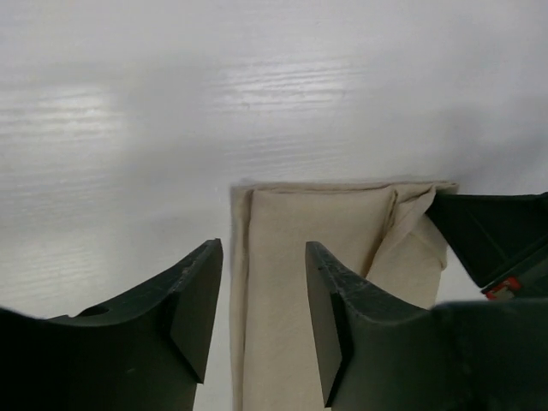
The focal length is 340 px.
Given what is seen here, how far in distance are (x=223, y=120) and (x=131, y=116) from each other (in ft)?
0.170

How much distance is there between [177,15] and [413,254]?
0.777ft

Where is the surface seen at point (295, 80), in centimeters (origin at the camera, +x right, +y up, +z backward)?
(1.2, 8.2, -21.0)

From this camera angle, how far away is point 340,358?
7.5 centimetres

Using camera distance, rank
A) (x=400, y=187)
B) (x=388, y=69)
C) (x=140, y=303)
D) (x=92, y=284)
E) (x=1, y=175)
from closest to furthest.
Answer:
(x=140, y=303) < (x=1, y=175) < (x=92, y=284) < (x=388, y=69) < (x=400, y=187)

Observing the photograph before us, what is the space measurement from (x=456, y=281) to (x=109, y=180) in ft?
0.993

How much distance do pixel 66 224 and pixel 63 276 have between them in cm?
3.2

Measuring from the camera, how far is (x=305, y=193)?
0.767 ft

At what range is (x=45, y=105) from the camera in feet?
0.556

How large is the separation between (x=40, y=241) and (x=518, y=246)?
0.920 feet

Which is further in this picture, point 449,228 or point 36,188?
point 449,228

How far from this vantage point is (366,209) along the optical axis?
253 mm

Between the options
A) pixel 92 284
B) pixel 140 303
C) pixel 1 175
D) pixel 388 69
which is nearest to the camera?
pixel 140 303

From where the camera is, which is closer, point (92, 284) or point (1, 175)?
point (1, 175)

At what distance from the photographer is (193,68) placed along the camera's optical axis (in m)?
0.189

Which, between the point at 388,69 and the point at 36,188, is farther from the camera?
the point at 388,69

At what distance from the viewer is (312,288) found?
0.129 m

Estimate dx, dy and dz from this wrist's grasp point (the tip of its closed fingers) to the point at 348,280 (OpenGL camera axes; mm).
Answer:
(26, -4, 55)

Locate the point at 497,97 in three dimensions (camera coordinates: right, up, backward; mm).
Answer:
(180, 92, -270)

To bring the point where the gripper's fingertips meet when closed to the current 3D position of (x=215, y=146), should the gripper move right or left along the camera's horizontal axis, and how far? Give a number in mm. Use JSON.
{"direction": "left", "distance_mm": 31}

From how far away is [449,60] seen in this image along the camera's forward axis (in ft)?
0.805

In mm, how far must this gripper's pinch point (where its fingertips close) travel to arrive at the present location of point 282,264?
95

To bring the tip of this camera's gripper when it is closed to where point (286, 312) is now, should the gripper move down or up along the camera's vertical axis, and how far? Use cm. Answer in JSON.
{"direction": "down", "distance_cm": 6.1}

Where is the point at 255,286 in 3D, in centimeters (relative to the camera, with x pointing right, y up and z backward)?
(-1.5, -5.4, -23.7)

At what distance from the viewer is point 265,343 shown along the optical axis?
0.252 m

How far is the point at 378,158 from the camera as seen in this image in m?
0.247

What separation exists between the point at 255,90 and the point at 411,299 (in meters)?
0.214
